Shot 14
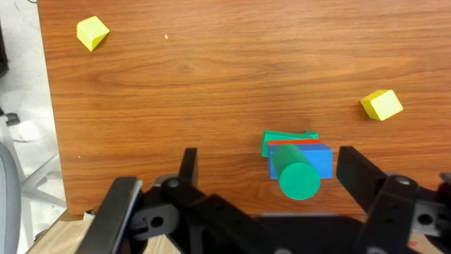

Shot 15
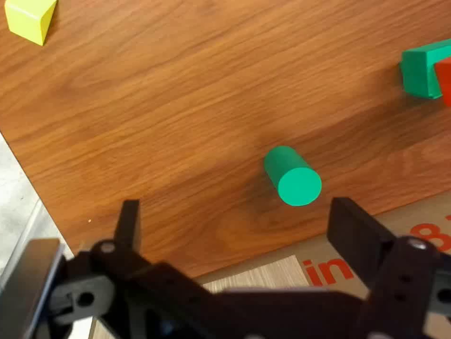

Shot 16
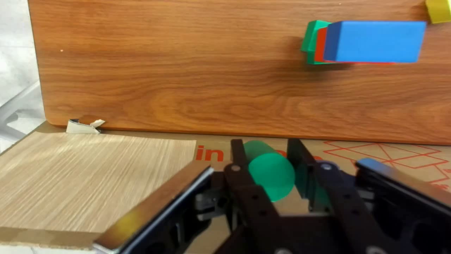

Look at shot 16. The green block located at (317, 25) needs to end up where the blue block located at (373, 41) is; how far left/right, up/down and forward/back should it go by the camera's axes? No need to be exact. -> Right 0.02 m, then down 0.03 m, then back 0.05 m
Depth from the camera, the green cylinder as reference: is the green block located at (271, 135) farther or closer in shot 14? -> Farther
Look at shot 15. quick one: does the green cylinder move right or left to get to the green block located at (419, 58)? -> Right
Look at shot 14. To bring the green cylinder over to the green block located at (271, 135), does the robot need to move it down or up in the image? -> Up
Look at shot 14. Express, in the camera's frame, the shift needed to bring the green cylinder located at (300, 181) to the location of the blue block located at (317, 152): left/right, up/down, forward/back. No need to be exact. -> Right 0.03 m, then up 0.02 m, then forward 0.05 m
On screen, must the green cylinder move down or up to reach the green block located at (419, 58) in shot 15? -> Up
